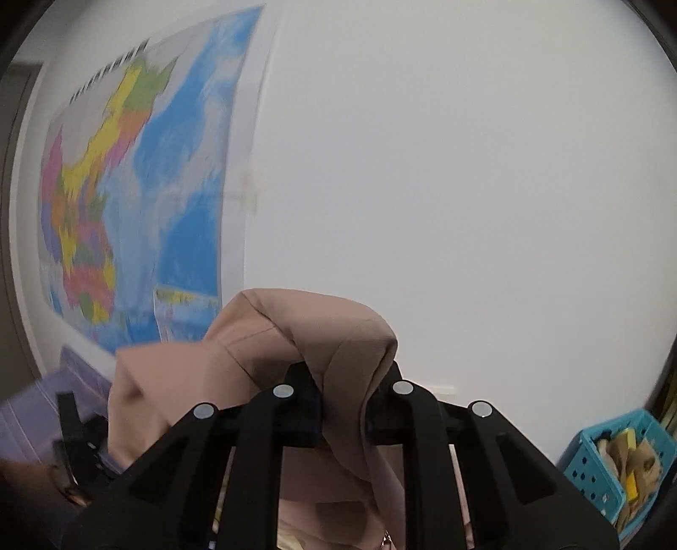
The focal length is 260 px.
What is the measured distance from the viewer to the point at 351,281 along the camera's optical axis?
257 mm

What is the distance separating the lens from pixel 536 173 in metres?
0.203

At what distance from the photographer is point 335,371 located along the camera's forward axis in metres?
0.086

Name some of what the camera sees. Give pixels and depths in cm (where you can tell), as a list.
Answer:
- dusty pink garment (295, 338)
- turquoise perforated basket (609, 460)
- large coloured map (126, 202): 29.5 cm
- white wall (444, 169): 22.1 cm

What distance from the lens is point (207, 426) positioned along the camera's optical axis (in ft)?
0.198

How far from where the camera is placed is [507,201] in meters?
0.216

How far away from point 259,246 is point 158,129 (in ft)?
0.783

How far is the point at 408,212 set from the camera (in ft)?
0.773

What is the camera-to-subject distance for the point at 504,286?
232mm

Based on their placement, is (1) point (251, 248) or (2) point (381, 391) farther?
(1) point (251, 248)

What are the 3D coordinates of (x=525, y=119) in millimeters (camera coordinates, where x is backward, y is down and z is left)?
(-190, -173, -207)

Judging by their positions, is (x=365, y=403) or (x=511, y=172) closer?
(x=365, y=403)

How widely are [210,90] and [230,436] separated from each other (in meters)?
0.345

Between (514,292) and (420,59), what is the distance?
0.886ft

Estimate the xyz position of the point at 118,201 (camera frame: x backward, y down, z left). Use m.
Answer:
(-0.295, -0.121, 0.350)

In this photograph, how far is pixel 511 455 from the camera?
47 millimetres

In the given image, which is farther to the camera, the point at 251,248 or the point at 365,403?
the point at 251,248

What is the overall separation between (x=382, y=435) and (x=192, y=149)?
0.337 meters
